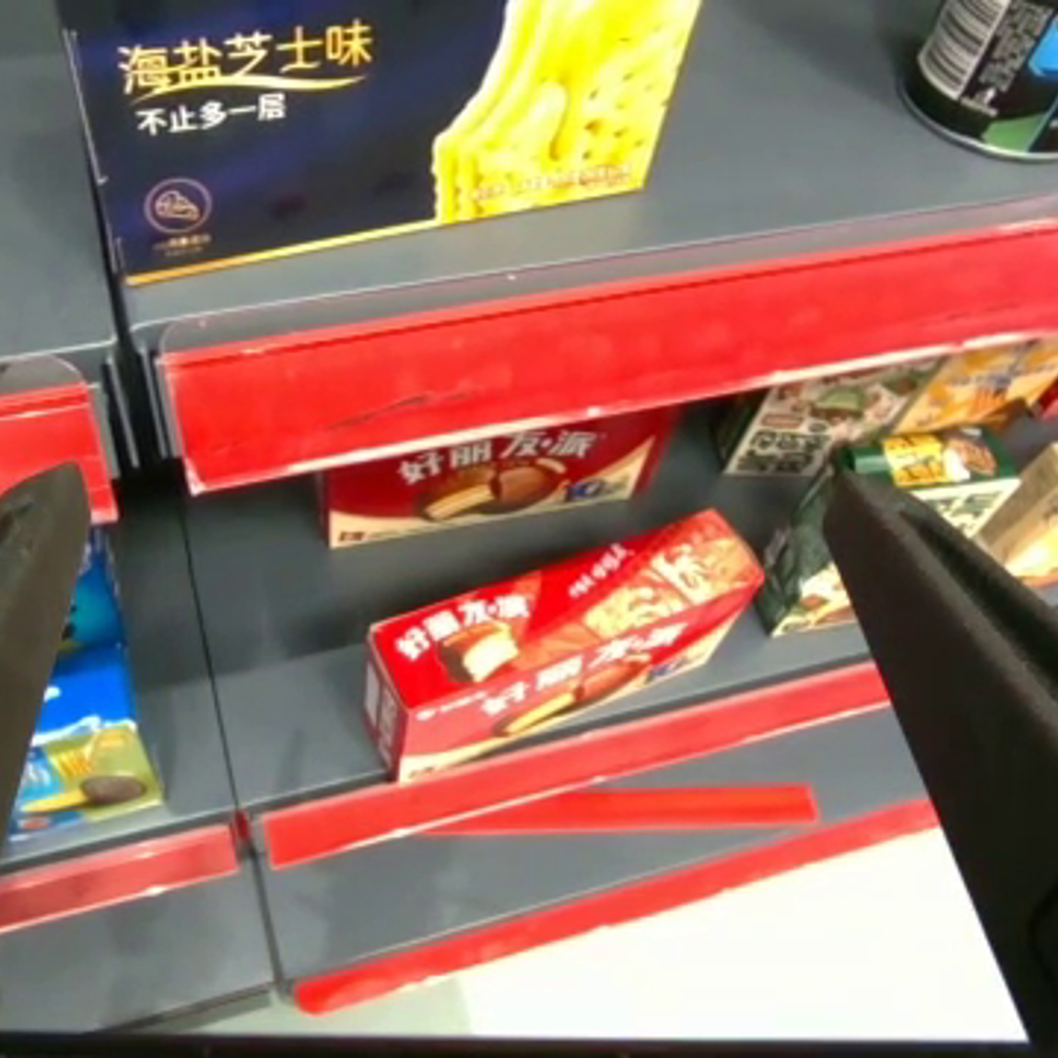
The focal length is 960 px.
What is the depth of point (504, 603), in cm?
56.7
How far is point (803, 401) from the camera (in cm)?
65.9
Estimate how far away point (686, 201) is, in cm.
30.5
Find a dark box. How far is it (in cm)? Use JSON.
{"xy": [374, 119], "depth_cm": 25.9}
